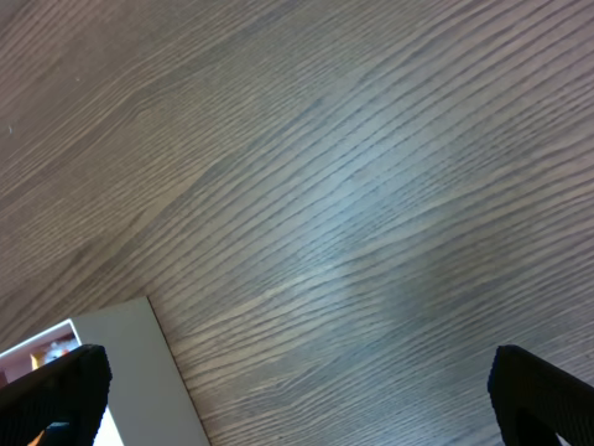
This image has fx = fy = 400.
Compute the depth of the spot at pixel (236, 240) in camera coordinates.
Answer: 13.7 inches
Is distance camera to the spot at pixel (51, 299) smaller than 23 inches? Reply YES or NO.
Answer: YES
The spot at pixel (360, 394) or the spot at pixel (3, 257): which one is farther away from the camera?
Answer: The spot at pixel (3, 257)
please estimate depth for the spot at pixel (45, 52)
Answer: 15.7 inches
